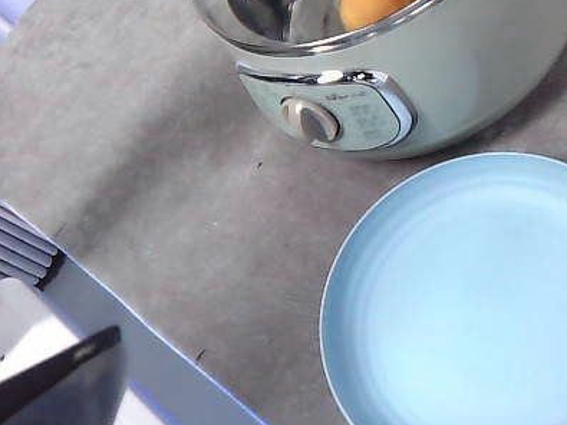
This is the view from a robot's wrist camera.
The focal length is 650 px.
Looking at the image, how far left or right of the fingertips is the light-blue plate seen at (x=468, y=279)?
7.2 cm to the right.
Along the gripper's forward direction, how far do the fingertips have left to the light-blue plate?
24.7 cm.
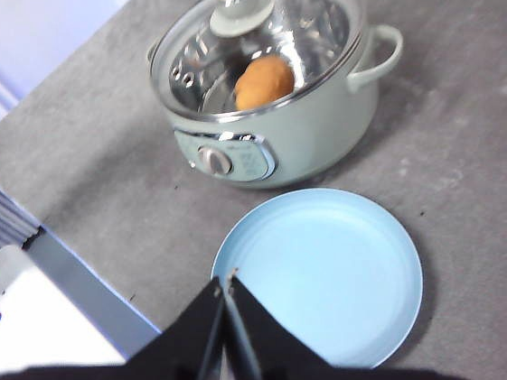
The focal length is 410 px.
Looking at the image, how far left or right of the fingertips is the light-blue plate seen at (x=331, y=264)?
10.8 cm to the right.
Along the gripper's forward direction, how far do the fingertips have left to the light-blue plate?
24.9 cm.
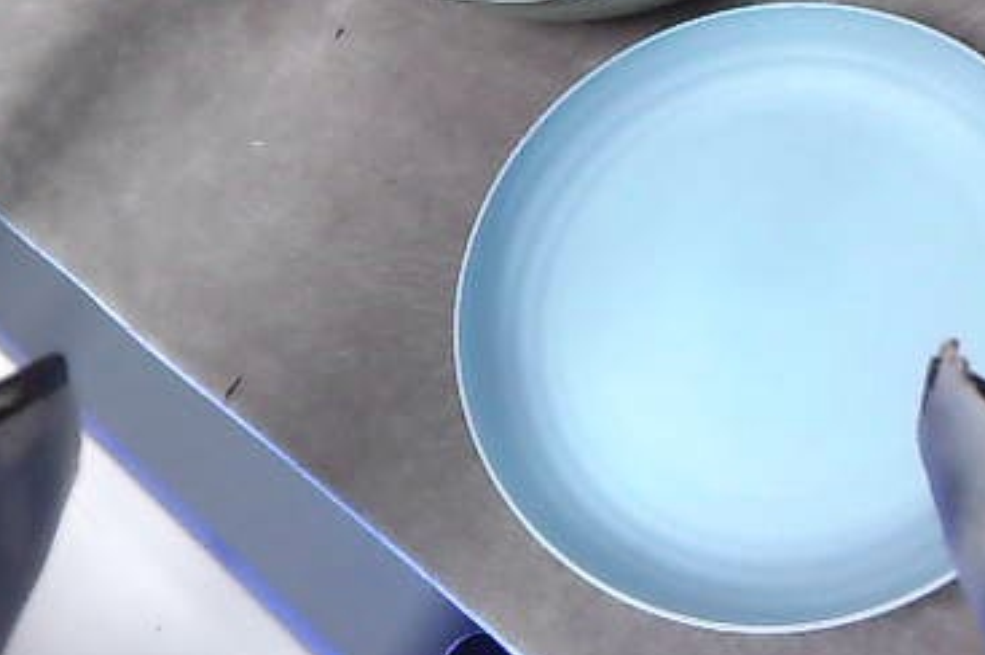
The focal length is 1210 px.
Looking at the image, how far left or right of the fingertips is the light-blue plate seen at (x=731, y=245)?
7.6 cm to the right.
Along the gripper's forward direction, how far do the fingertips have left to the light-blue plate?
24.8 cm.
